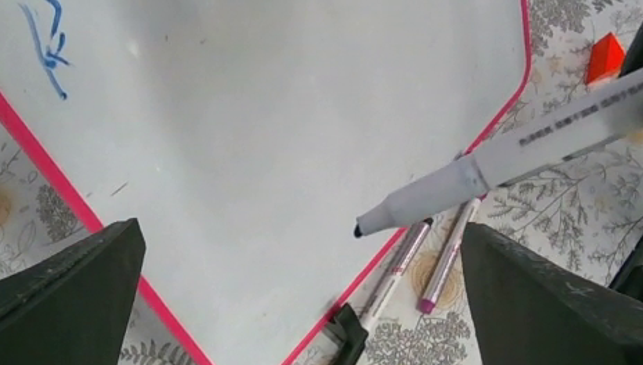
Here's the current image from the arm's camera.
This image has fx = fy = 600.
### The marker at 513,157 from the spot at 293,74, distance?
~20.2 centimetres

### What is the distance between the camera and the spot at 132,78?
~24.0 centimetres

